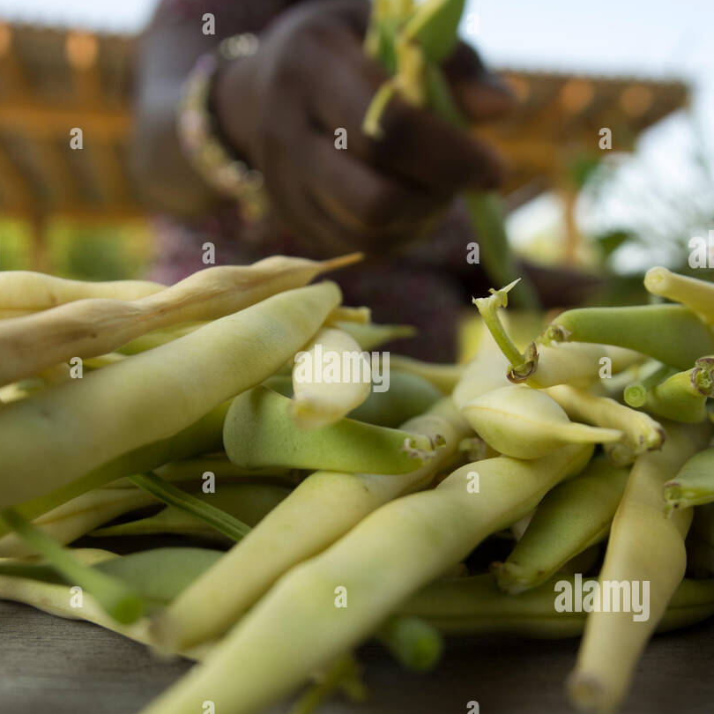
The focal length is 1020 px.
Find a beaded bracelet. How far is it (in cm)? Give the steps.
Location: (208, 138)
Edge pixels: (201, 55), (247, 220)
Size in the image = √((247 − 201)² + (220 − 55)²) = 171 px
Physical size ≈ 6.8 cm
Depth = focal length × physical size ÷ size in the image = 1020 × 6.8 ÷ 171 = 40.6 cm
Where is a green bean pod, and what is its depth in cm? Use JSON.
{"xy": [318, 612], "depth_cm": 15.8}
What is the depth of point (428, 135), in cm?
32.0
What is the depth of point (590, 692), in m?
0.15
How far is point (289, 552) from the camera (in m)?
0.17
